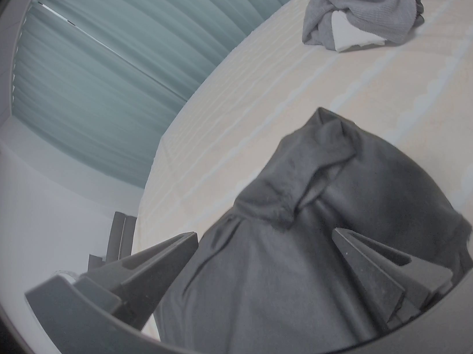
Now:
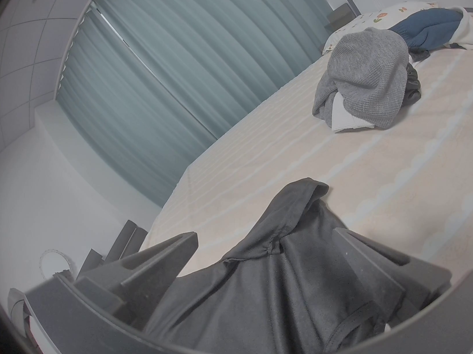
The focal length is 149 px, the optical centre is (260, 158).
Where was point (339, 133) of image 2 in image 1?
[344, 53]
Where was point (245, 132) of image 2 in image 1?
[219, 82]
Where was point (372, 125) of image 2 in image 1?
[384, 40]
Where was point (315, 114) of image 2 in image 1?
[306, 40]
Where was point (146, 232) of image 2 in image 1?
[135, 218]
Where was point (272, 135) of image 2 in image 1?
[255, 73]
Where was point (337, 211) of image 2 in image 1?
[374, 129]
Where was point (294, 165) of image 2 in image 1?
[296, 93]
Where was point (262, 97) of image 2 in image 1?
[231, 46]
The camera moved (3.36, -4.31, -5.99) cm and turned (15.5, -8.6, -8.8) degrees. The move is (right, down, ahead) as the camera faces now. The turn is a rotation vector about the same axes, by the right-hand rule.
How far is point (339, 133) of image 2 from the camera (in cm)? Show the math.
Same point in image 1: (344, 53)
Lens distortion: too large to triangulate
Depth by eye ≈ 25.7 cm
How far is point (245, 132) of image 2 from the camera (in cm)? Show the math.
Same point in image 1: (219, 82)
Lens distortion: too large to triangulate
Depth by eye ≈ 73.8 cm
